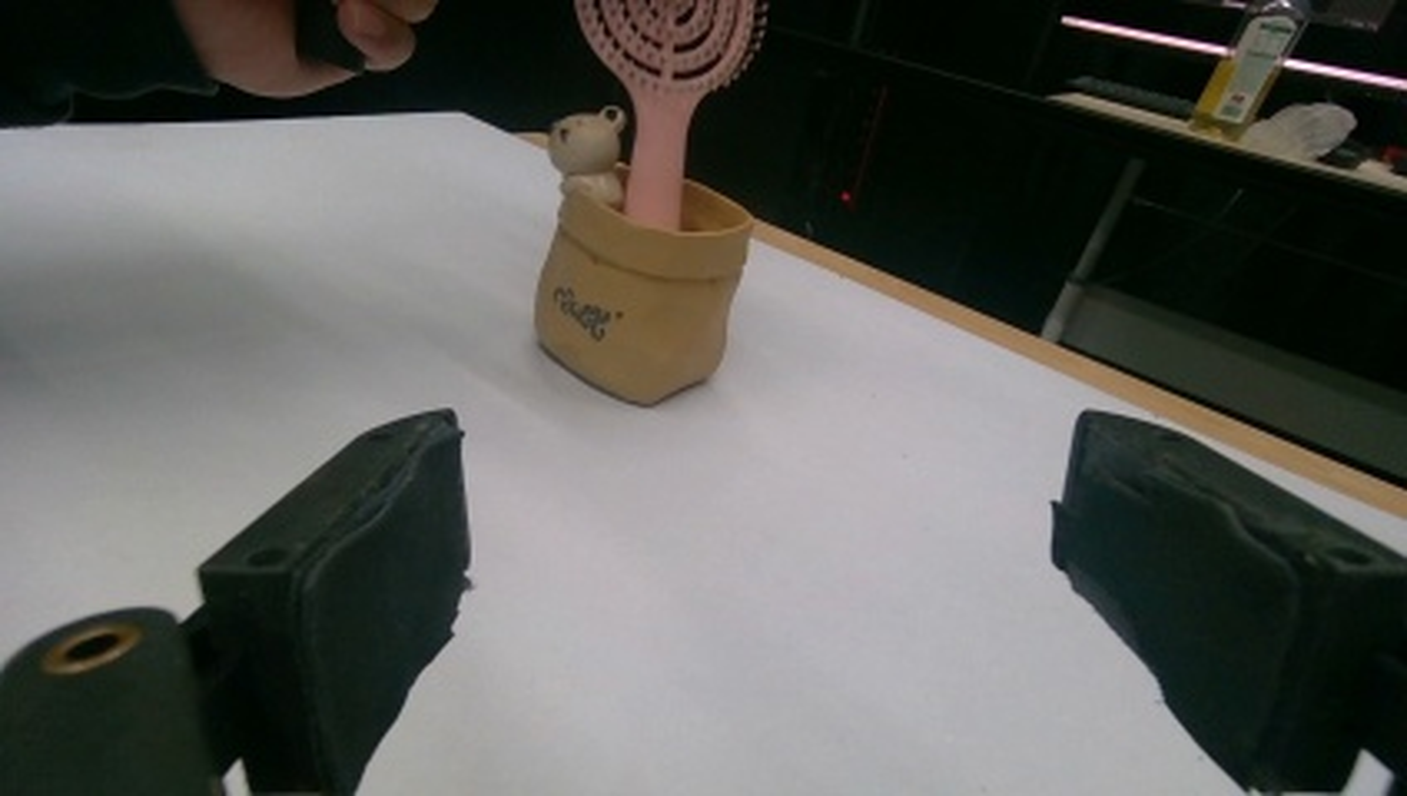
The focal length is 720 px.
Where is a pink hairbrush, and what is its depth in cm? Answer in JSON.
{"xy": [675, 44], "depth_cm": 25.9}
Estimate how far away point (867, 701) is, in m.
0.198
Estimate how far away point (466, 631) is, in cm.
19.2
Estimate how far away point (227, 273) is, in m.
0.328
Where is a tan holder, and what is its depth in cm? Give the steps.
Location: (638, 283)
Edges: (546, 264), (727, 308)
Size in the image = sqrt((727 - 546)**2 + (308 - 264)**2) = 186 px
True size ~ 7.6 cm
Depth = focal length * true size / size in the image = 720 * 7.6 / 186 = 29.4 cm
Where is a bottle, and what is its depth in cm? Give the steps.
Location: (1262, 38)
Edges: (1226, 54), (1273, 79)
Size in the image = sqrt((1273 - 1226)**2 + (79 - 54)**2) = 53 px
True size ~ 7.2 cm
Depth = focal length * true size / size in the image = 720 * 7.2 / 53 = 97.8 cm
